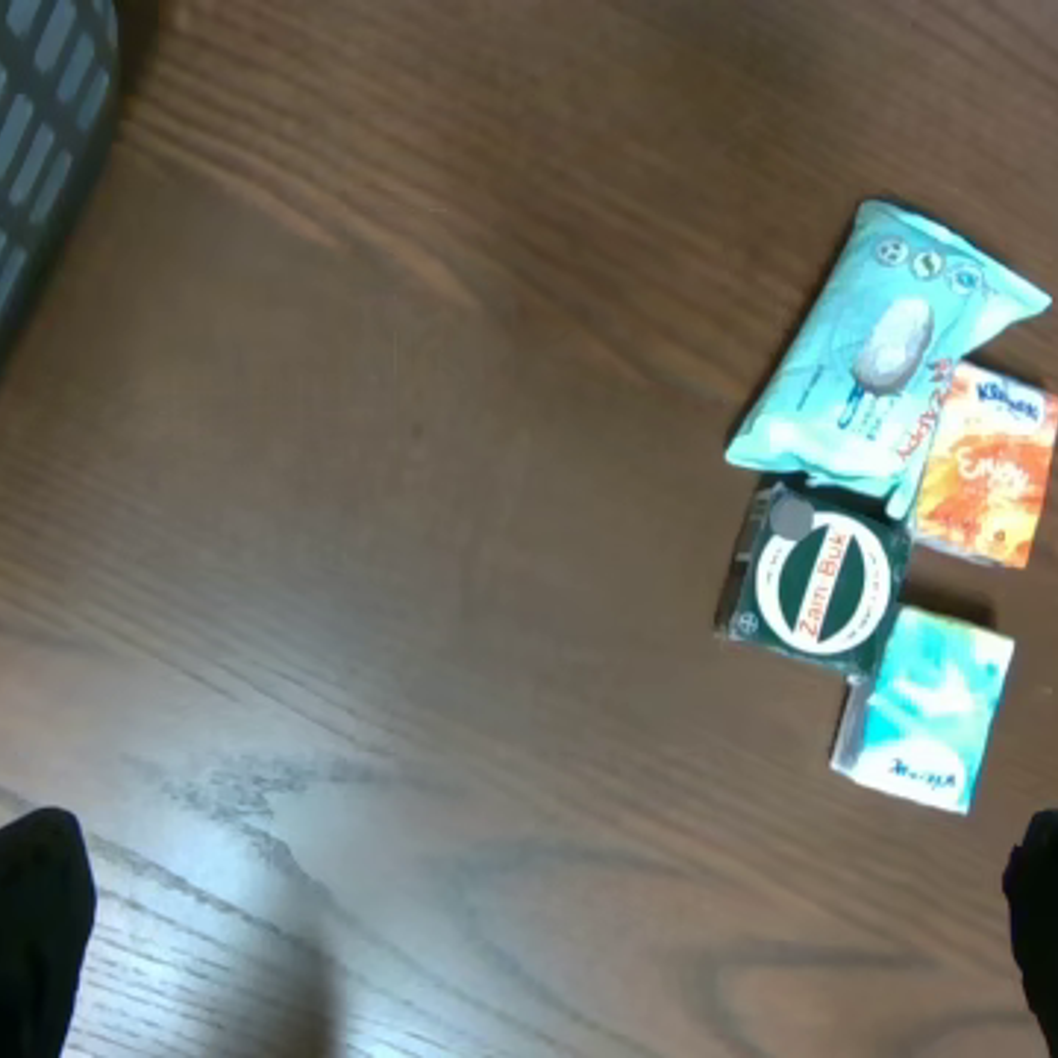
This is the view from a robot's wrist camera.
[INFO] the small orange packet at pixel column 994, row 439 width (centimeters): 5
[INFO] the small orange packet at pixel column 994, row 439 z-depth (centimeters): 38
